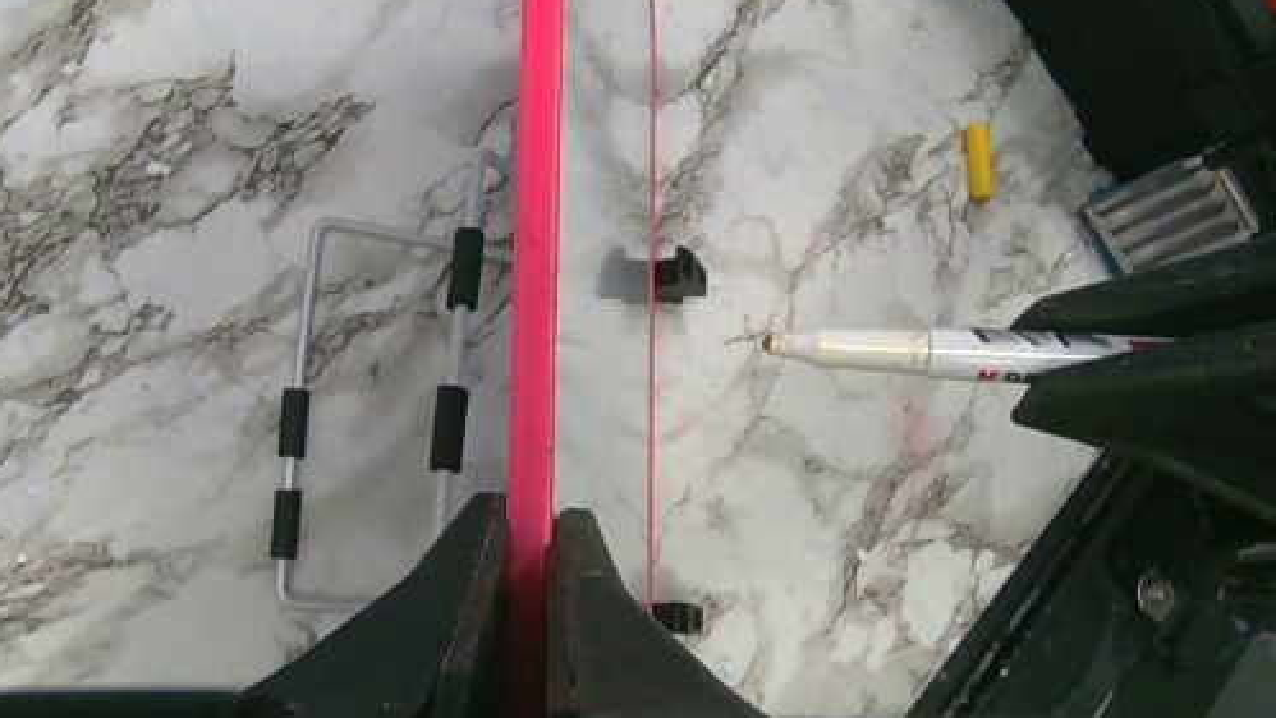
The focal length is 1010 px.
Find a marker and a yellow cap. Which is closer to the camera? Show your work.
Marker: at (983, 356), depth ≈ 18.5 cm
Yellow cap: at (978, 139), depth ≈ 55.9 cm
Comparison: 18.5 < 55.9
Answer: marker
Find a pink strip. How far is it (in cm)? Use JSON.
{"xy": [528, 420], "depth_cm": 13.2}
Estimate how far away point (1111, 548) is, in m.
0.556
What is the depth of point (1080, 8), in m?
0.554
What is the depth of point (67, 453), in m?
0.353
